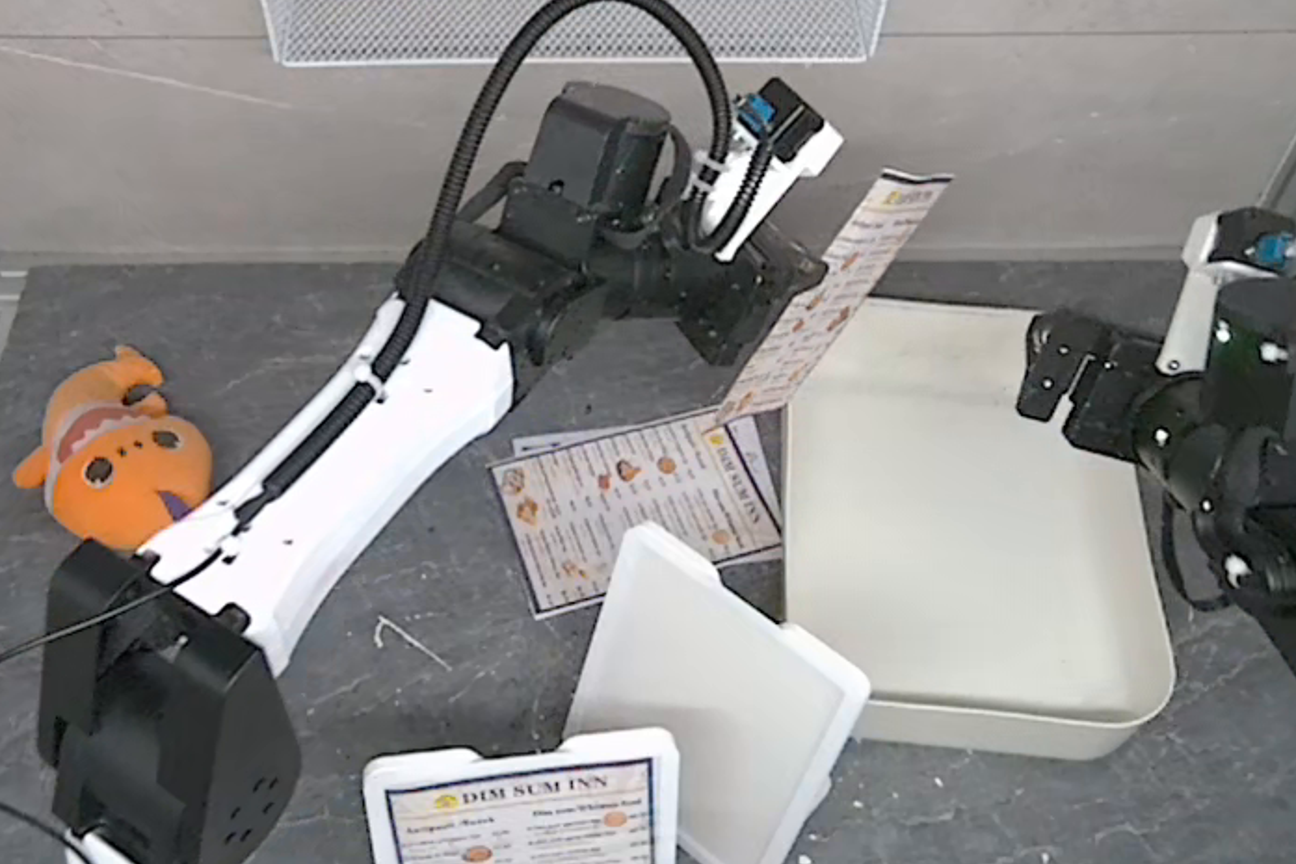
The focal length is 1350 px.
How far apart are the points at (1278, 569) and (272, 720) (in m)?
0.42
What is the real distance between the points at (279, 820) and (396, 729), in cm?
37.1
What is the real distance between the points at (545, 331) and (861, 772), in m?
0.47
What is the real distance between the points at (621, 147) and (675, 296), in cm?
10.1
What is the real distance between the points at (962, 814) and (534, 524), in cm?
36.9
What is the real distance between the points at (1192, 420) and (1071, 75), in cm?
53.7
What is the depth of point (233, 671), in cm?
49.5
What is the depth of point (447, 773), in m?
0.71
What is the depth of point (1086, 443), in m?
0.73
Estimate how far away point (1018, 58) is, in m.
1.11
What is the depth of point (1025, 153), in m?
1.18
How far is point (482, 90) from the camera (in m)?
0.63
